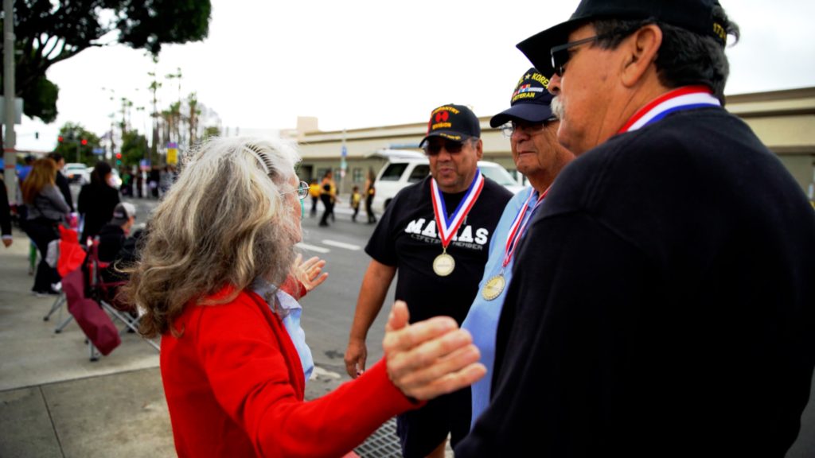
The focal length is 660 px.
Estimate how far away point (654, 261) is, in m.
0.883
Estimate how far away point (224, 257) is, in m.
1.345
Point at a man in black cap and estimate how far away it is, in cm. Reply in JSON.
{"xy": [517, 211], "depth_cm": 180.8}
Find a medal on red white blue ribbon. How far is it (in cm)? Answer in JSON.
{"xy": [511, 246], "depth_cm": 158.1}
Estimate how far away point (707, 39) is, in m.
1.025
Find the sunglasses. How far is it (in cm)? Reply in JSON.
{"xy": [525, 127], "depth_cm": 185.7}
